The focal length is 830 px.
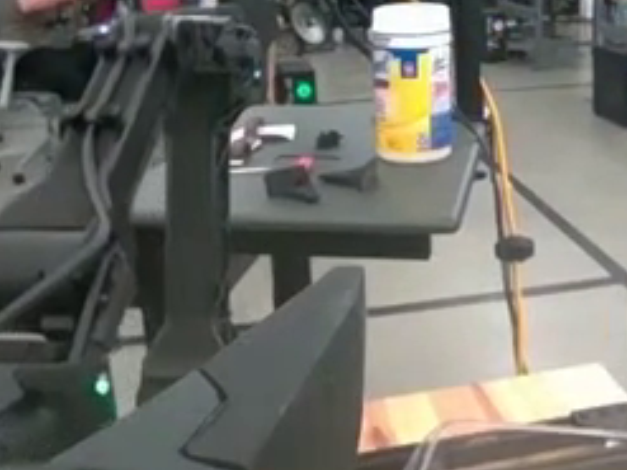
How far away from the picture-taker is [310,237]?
969 millimetres

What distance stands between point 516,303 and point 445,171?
291 millimetres

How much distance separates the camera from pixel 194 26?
56.0cm

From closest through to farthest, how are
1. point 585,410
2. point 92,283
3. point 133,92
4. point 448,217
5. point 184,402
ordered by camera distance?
point 184,402, point 92,283, point 133,92, point 585,410, point 448,217

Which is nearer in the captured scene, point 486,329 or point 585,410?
point 585,410

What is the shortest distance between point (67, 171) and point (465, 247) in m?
3.06

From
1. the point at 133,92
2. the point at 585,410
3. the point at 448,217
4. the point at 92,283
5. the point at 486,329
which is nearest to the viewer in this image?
the point at 92,283

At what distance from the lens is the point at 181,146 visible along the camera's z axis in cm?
62.1

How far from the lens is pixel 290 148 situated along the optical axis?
122.7 cm

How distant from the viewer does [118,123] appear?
1.655ft

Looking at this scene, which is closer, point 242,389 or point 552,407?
point 242,389

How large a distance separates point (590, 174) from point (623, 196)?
0.39 metres

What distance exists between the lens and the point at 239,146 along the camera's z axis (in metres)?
1.24

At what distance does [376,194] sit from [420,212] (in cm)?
8.2

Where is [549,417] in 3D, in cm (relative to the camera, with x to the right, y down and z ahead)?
(22.9, 17.6, 78.5)

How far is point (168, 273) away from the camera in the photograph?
0.63m

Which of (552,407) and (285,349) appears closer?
(285,349)

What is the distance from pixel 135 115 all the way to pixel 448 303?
2.57m

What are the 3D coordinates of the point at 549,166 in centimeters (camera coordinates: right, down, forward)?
(127.3, -36.7, 428.3)

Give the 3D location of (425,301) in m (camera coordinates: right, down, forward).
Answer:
(0.414, 0.238, 3.003)

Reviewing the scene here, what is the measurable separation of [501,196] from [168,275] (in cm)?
80.7

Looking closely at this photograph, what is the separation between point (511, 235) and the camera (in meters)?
1.26

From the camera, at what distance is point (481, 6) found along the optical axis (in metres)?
1.31
